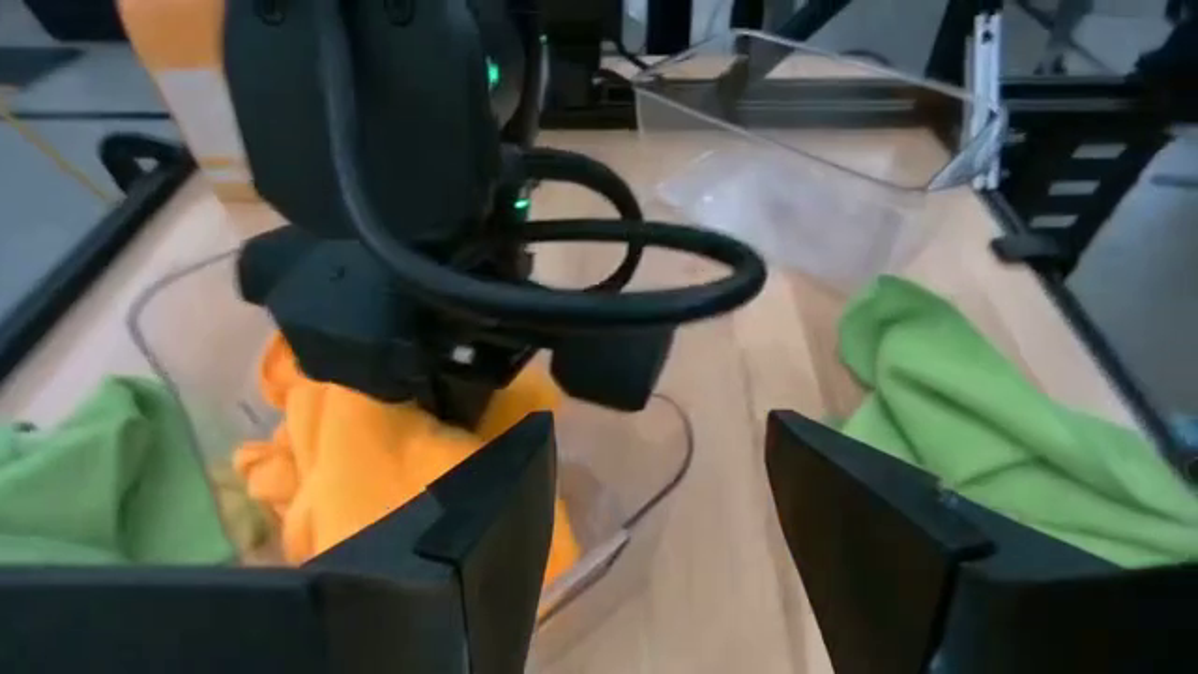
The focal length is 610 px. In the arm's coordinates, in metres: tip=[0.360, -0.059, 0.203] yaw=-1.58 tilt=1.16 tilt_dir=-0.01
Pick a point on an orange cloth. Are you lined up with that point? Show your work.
Orange cloth: pixel (356, 452)
Spot straight below the gripper: below the picture
Offset right in the picture ≈ -0.110 m
Offset up in the picture ≈ 0.080 m
Picture right, in the arm's axes = (cos(yaw), sin(yaw)) = (cos(-1.58), sin(-1.58)) = (-0.009, -1.000)
Picture up, in the arm's axes = (-sin(yaw), cos(yaw)) = (1.000, -0.009)
Move = offset right * picture right + offset up * picture up = -0.110 * (-0.009, -1.000) + 0.080 * (1.000, -0.009) = (0.081, 0.109) m
Target = tip + move = (0.360, -0.059) + (0.081, 0.109) = (0.441, 0.050) m
Length of the move = sqrt(0.081^2 + 0.109^2) = 0.136 m
Lined up (within 0.02 m)? 0.136 >= 0.02, so no
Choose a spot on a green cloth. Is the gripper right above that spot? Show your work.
Green cloth: pixel (1054, 467)
Spot straight below the gripper: below the picture
Offset right in the picture ≈ 0.214 m
Offset up in the picture ≈ 0.109 m
Picture right, in the arm's axes = (cos(yaw), sin(yaw)) = (cos(-1.58), sin(-1.58)) = (-0.009, -1.000)
Picture up, in the arm's axes = (-sin(yaw), cos(yaw)) = (1.000, -0.009)
Move = offset right * picture right + offset up * picture up = 0.214 * (-0.009, -1.000) + 0.109 * (1.000, -0.009) = (0.107, -0.215) m
Target = tip + move = (0.360, -0.059) + (0.107, -0.215) = (0.467, -0.274) m
Length of the move = sqrt(0.107^2 + (-0.215)^2) = 0.240 m
Lined up (within 0.02 m)? 0.240 >= 0.02, so no
